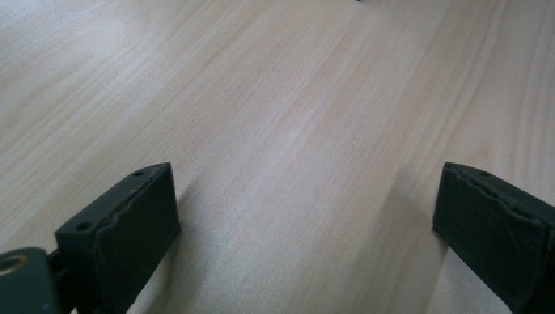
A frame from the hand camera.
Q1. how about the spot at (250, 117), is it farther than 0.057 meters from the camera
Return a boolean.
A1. true

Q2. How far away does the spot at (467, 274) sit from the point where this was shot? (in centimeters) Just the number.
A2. 9.1

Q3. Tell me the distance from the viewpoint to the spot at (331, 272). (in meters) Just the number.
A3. 0.092

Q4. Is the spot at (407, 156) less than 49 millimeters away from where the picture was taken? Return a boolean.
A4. false

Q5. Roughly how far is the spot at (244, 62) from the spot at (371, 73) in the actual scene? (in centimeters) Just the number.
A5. 6.0

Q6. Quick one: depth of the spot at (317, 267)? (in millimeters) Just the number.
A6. 92

